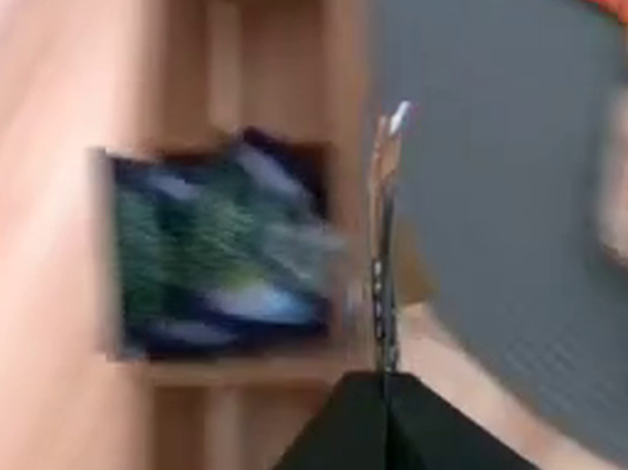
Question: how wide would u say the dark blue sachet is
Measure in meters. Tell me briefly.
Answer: Around 0.048 m across.

